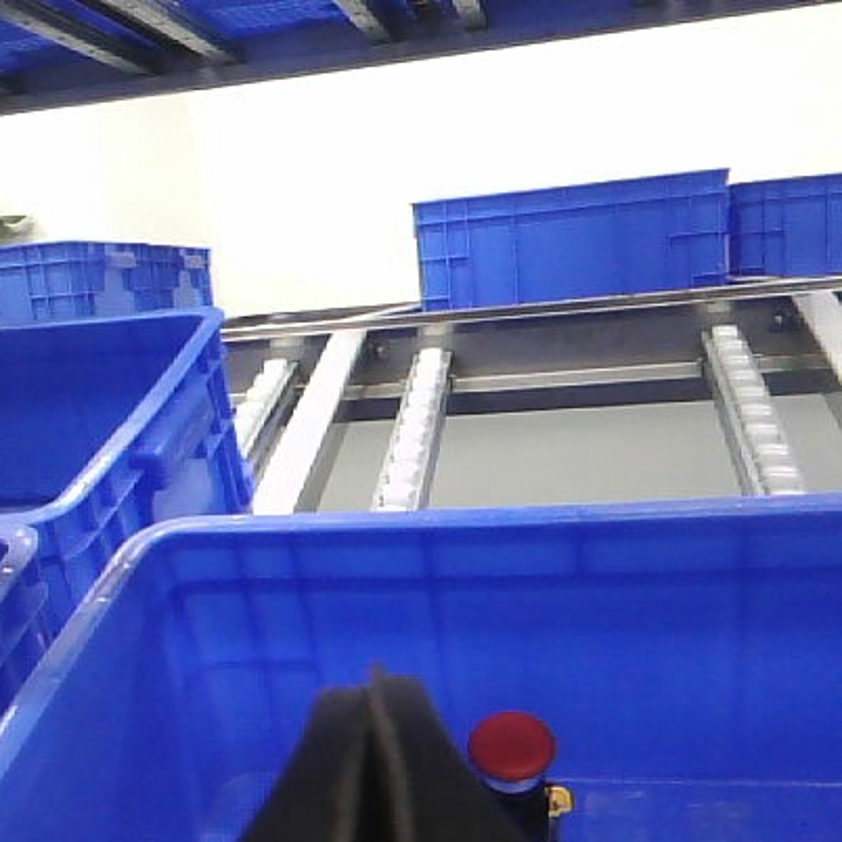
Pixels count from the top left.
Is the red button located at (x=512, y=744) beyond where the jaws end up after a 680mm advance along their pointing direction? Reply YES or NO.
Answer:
NO
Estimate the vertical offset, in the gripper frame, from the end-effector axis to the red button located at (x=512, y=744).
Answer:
204mm down.
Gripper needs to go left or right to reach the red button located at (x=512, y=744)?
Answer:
Right.
